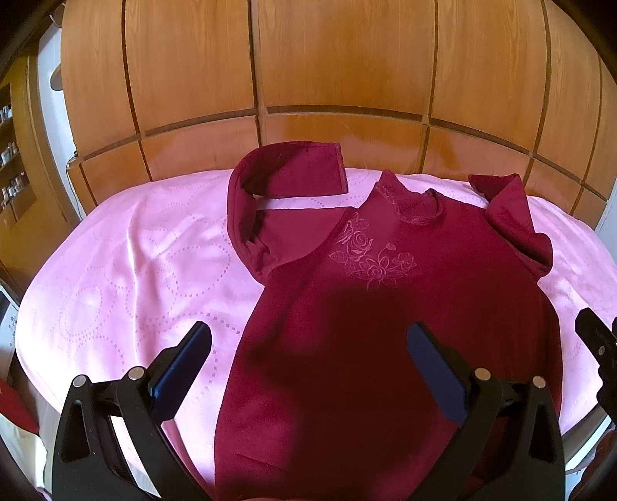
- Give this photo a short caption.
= Dark red embroidered top laid on pink fabric
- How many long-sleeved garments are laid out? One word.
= One
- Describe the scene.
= A dark red long-sleeved garment with floral embroidery on the chest is spread out on a pink patterned cover. Curved wooden panelling stands behind it, and shelves holding small items are partly visible at the left. Black gripper parts reach in from the bottom and right edges.
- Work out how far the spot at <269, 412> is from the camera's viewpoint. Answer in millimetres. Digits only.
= 157
